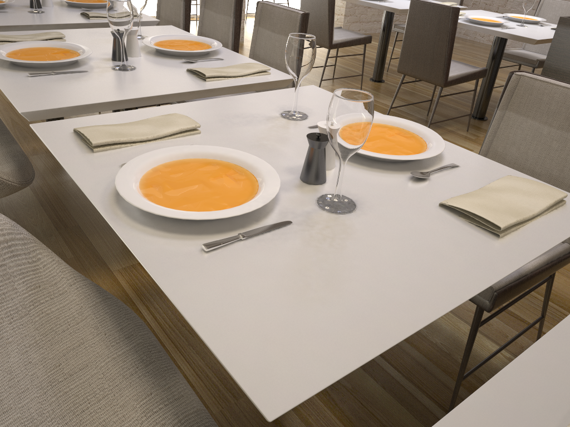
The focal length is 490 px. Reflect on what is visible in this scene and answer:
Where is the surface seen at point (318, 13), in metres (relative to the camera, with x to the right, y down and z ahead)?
(0.27, -1.46, 4.01)

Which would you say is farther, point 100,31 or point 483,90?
point 483,90

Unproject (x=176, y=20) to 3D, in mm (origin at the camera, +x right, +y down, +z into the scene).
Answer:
(-703, -1118, 3203)

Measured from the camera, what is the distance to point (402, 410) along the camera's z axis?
1.48 m

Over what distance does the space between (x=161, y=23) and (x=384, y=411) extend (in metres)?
2.86

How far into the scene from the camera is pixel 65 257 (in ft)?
6.52

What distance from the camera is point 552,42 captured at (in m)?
2.44

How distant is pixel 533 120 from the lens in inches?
60.8

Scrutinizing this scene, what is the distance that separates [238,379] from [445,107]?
13.3 feet

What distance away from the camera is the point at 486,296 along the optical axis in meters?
1.27

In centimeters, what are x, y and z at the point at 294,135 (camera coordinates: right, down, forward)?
(3, -15, 131)

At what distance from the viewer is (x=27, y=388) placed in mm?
890

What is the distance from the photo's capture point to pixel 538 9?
4333 millimetres

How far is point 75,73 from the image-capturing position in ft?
5.36

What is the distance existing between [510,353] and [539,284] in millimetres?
325

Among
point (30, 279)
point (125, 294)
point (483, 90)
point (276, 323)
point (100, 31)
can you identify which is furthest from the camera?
point (483, 90)

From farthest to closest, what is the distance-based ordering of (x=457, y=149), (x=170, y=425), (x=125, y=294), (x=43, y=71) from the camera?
(x=125, y=294) > (x=43, y=71) > (x=457, y=149) > (x=170, y=425)

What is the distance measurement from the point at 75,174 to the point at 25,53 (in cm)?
96

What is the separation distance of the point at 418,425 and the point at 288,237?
2.98 feet

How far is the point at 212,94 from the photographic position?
165 cm

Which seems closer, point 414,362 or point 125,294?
point 414,362

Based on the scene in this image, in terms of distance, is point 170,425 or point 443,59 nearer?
point 170,425

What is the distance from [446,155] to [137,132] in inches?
30.9
